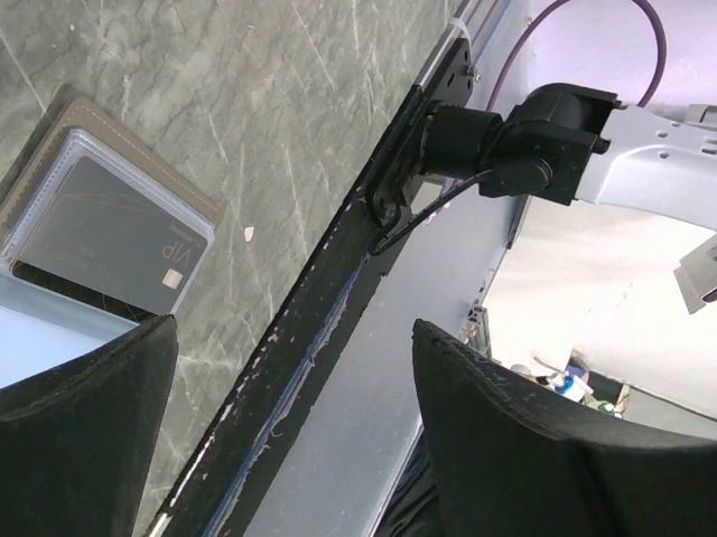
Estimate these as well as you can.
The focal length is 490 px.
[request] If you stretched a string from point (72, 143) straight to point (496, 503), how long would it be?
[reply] ~18.5 centimetres
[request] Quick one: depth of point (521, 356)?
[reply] ~254.0 centimetres
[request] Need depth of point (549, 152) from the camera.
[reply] ~37.7 centimetres
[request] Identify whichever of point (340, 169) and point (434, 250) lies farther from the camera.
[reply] Point (434, 250)
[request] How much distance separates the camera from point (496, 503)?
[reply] ~8.3 centimetres
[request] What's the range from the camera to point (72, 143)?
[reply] ~17.6 centimetres
